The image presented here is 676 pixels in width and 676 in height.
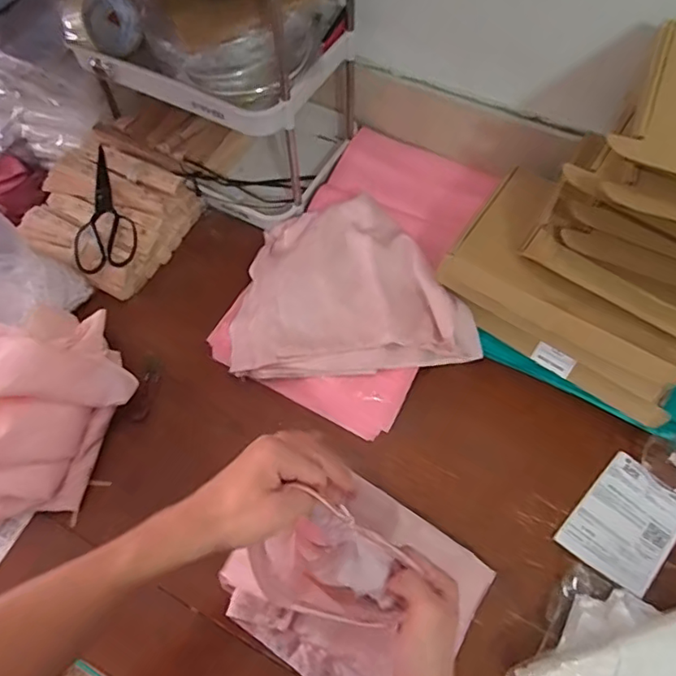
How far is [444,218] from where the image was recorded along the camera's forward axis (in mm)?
869

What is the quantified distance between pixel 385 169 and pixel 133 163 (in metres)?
0.406

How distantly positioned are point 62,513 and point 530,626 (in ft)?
1.825

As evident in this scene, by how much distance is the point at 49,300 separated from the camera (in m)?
0.780

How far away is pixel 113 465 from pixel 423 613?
458 millimetres

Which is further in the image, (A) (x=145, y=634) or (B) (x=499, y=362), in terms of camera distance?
(B) (x=499, y=362)

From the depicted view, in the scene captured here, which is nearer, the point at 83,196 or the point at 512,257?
the point at 512,257

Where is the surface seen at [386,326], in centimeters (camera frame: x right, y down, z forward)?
(6.5, -1.6, 75.2)

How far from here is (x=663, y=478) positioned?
0.683 metres

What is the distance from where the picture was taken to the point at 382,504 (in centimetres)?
63.8

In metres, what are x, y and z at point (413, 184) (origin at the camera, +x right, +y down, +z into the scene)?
(0.121, -0.249, 0.903)

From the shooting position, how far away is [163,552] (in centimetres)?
41.2

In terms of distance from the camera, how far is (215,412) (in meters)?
0.756

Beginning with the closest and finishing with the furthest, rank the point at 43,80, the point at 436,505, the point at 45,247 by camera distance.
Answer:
the point at 436,505
the point at 45,247
the point at 43,80

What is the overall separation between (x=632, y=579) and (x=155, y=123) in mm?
951

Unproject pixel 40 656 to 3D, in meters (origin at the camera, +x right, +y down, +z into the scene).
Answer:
(-0.197, 0.210, 0.370)

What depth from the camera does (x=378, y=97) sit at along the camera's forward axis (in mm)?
873

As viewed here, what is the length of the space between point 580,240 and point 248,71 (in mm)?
482

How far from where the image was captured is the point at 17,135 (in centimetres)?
105.3

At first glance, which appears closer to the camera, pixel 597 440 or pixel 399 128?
pixel 597 440

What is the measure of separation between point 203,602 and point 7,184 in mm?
869

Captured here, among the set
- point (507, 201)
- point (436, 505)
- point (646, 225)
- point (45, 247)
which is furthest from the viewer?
point (45, 247)

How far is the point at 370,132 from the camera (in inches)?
36.87
